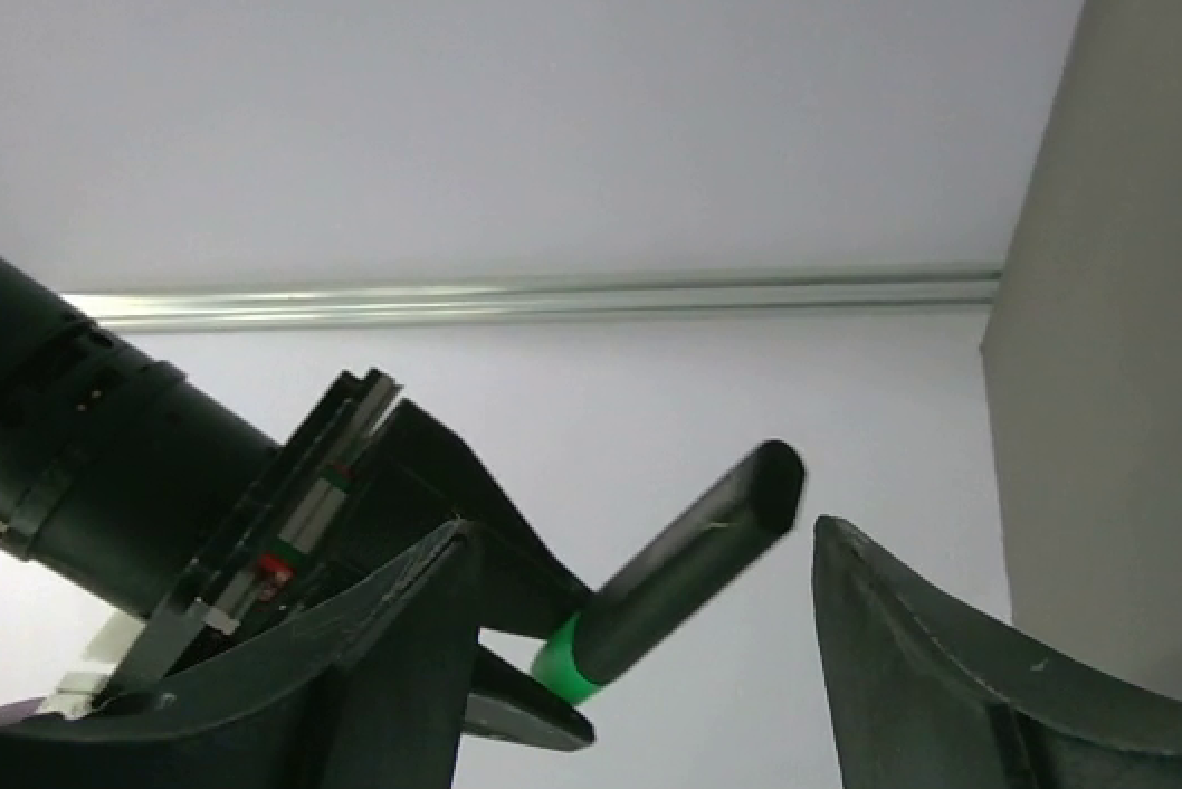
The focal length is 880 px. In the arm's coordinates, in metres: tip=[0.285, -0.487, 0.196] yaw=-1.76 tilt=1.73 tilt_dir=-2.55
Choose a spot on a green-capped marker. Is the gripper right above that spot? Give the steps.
Green-capped marker: at (684, 555)
Going straight down, the gripper lands: right of the picture
Gap right in the picture ≈ 0.021 m, after correcting for the viewing angle (in raw pixels, the point is left of the landing spot)
Gap up in the picture ≈ 0.007 m
Picture right, in the arm's axes = (cos(yaw), sin(yaw)) = (cos(-1.76), sin(-1.76)) = (-0.188, -0.982)
Picture up, in the arm's axes = (-sin(yaw), cos(yaw)) = (0.982, -0.188)
Move = gap right × picture right + gap up × picture up = 0.021 × (-0.188, -0.982) + 0.007 × (0.982, -0.188) = (0.003, -0.022) m
Target = tip + move = (0.285, -0.487) + (0.003, -0.022) = (0.288, -0.509) m
Distance to move = √(0.003² + (-0.022)²) = 0.022 m
Lined up (within 0.02 m)? 0.022 ≥ 0.02, so no
